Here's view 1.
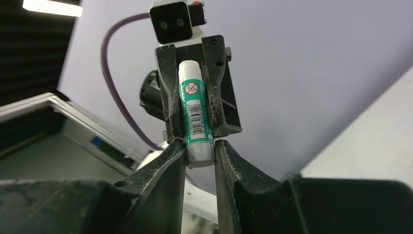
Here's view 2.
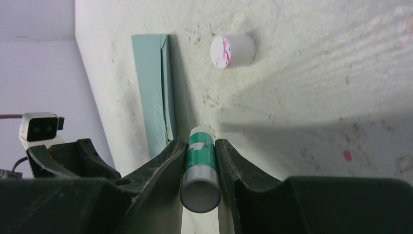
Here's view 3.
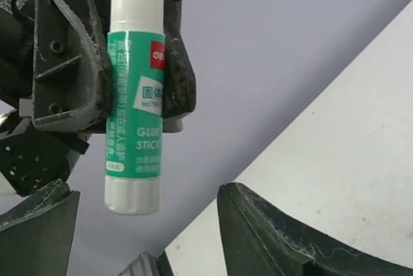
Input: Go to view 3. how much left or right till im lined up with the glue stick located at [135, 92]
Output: Left 0.003m.
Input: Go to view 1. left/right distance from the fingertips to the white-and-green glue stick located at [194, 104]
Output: Left 0.004m.
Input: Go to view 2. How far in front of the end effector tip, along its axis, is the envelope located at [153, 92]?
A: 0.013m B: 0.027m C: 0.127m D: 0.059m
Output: C
